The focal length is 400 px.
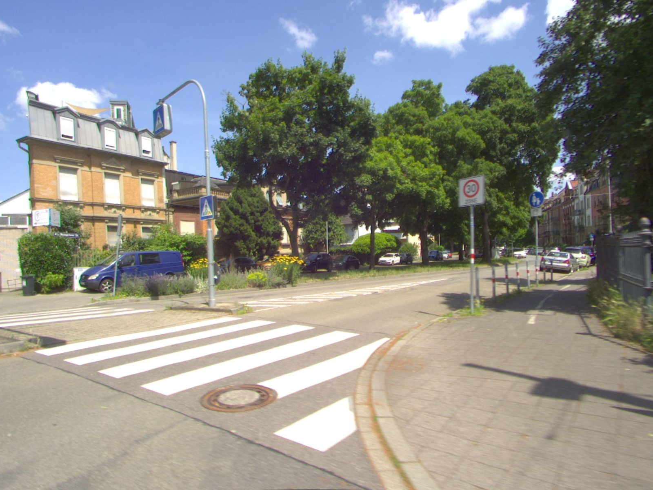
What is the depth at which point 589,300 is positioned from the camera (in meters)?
10.2

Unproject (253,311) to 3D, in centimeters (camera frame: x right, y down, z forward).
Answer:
(-188, 165, 1023)

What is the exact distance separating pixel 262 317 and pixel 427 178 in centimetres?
1941

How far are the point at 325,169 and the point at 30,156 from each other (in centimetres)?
1633

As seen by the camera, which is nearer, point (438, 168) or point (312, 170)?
point (312, 170)

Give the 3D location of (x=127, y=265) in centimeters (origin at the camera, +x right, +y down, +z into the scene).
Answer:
(-1043, 103, 2059)

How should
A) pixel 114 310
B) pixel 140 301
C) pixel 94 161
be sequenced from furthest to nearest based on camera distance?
1. pixel 94 161
2. pixel 140 301
3. pixel 114 310

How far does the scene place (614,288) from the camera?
8.79 metres

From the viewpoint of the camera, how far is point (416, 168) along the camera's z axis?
2440 cm

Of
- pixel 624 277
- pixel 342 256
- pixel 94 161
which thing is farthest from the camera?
pixel 342 256

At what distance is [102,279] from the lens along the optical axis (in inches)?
726

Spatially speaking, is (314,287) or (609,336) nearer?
(609,336)

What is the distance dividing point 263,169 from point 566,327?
57.2 ft

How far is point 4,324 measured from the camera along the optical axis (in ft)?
28.2

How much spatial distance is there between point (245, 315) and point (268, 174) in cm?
1406

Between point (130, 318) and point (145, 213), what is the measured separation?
782 inches

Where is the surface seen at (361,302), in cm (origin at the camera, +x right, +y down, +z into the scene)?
(102, 163, 1183)

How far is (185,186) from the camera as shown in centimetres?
3398

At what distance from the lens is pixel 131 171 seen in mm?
26227

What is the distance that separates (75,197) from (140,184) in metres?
4.40

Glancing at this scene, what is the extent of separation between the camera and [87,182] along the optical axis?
23855 mm

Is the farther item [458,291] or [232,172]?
[232,172]

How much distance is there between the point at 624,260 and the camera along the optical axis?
24.6 ft
